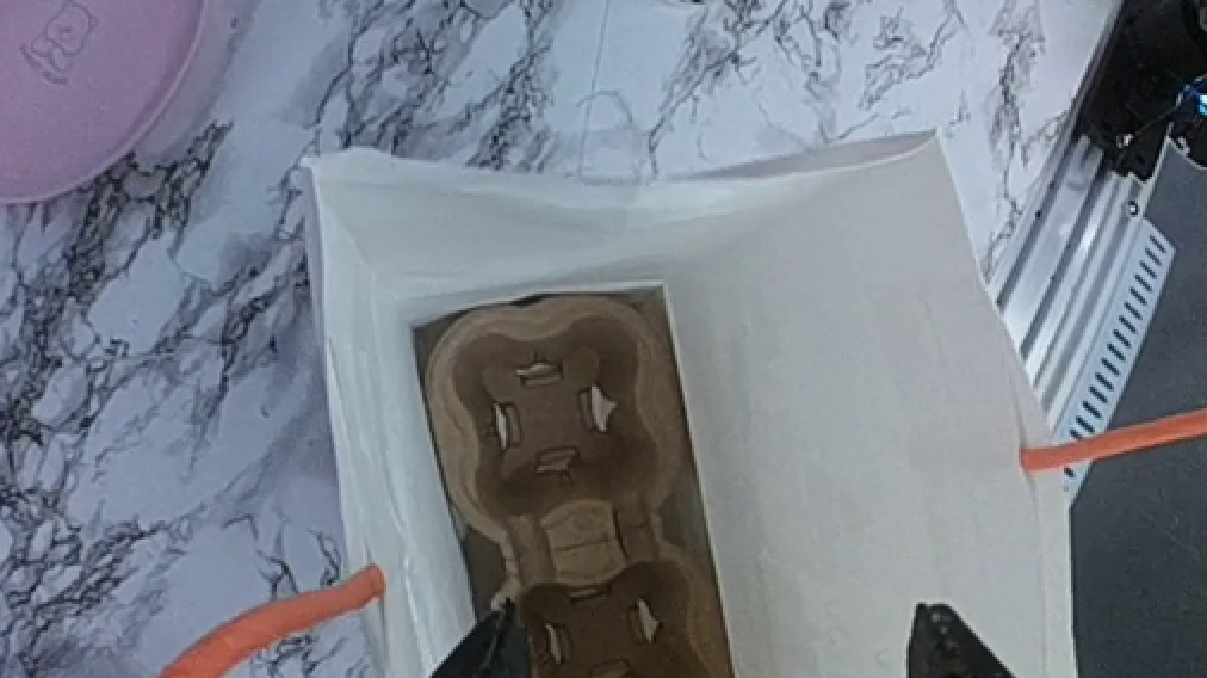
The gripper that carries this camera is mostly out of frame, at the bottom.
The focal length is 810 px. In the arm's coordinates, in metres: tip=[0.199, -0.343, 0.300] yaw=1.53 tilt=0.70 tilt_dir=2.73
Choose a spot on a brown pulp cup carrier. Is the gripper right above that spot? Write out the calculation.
Brown pulp cup carrier: pixel (556, 392)
Where the gripper would land: (545, 474)
Gap right in the image ≈ 0.006 m
Gap up in the image ≈ 0.037 m
Image right, in the arm's axes = (cos(yaw), sin(yaw)) = (cos(1.53), sin(1.53)) = (0.041, 0.999)
Image up, in the arm's axes = (-sin(yaw), cos(yaw)) = (-0.999, 0.041)
Move = gap right · image right + gap up · image up = 0.006 · (0.041, 0.999) + 0.037 · (-0.999, 0.041) = (-0.037, 0.008) m
New position = tip + move = (0.199, -0.343) + (-0.037, 0.008) = (0.162, -0.335) m
Length of the move = √((-0.037)² + 0.008²) = 0.038 m
Lined up (within 0.02 m)? 0.038 ≥ 0.02, so no
